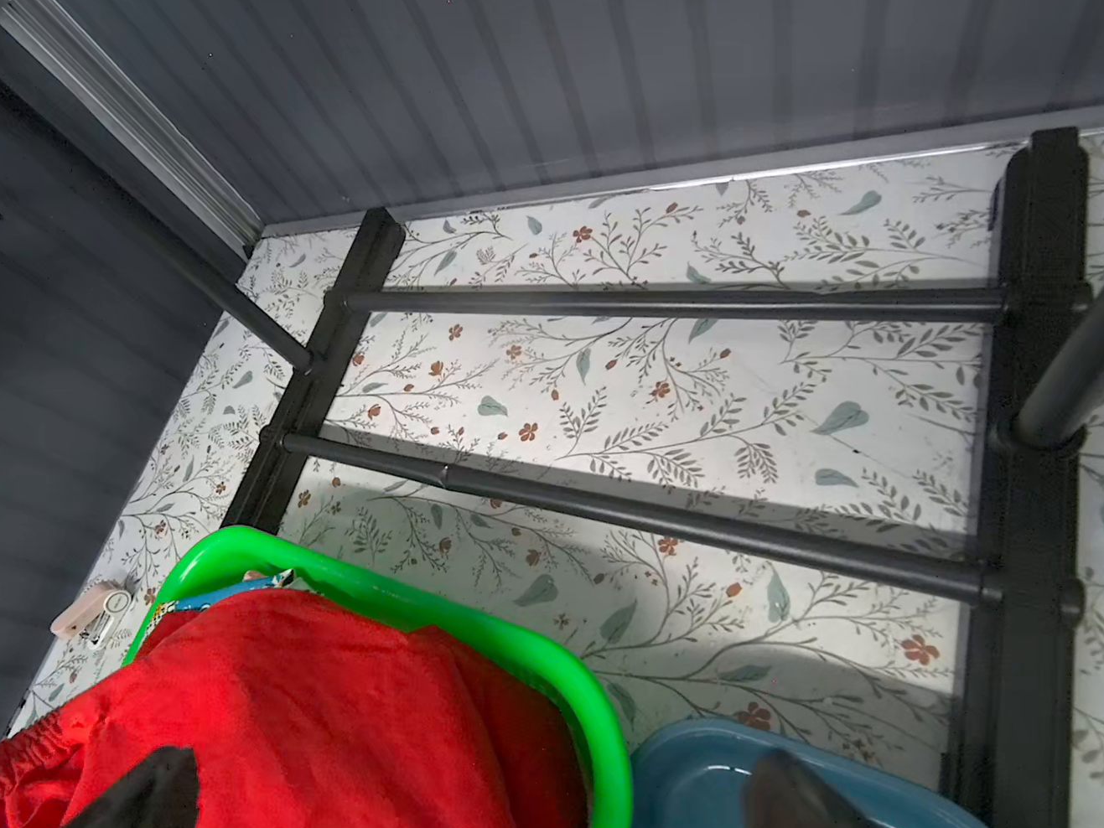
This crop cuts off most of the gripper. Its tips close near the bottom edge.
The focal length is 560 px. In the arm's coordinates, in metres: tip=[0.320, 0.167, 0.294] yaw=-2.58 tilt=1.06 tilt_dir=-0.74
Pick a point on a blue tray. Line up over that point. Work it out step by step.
Blue tray: at (690, 818)
Where the gripper would land: (697, 810)
Gap right in the image ≈ -0.004 m
Gap up in the image ≈ -0.003 m
Image right, in the arm's axes = (cos(yaw), sin(yaw)) = (cos(-2.58), sin(-2.58)) = (-0.846, -0.533)
Image up, in the arm's axes = (-sin(yaw), cos(yaw)) = (0.533, -0.846)
Move = gap right × image right + gap up × image up = -0.004 × (-0.846, -0.533) + (-0.003) × (0.533, -0.846) = (0.002, 0.005) m
Target = tip + move = (0.320, 0.167) + (0.002, 0.005) = (0.322, 0.172) m
Distance to move = √(0.002² + 0.005²) = 0.005 m
Lined up before the move (within 0.02 m)? 0.005 < 0.02, so yes
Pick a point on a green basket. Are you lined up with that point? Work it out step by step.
Green basket: at (603, 792)
Where the gripper would land: (697, 810)
Gap right in the image ≈ -0.027 m
Gap up in the image ≈ 0.005 m
Image right, in the arm's axes = (cos(yaw), sin(yaw)) = (cos(-2.58), sin(-2.58)) = (-0.846, -0.533)
Image up, in the arm's axes = (-sin(yaw), cos(yaw)) = (0.533, -0.846)
Move = gap right × image right + gap up × image up = -0.027 × (-0.846, -0.533) + 0.005 × (0.533, -0.846) = (0.026, 0.010) m
Target = tip + move = (0.320, 0.167) + (0.026, 0.010) = (0.346, 0.177) m
Distance to move = √(0.026² + 0.010²) = 0.028 m
Lined up (within 0.02 m)? 0.028 ≥ 0.02, so no
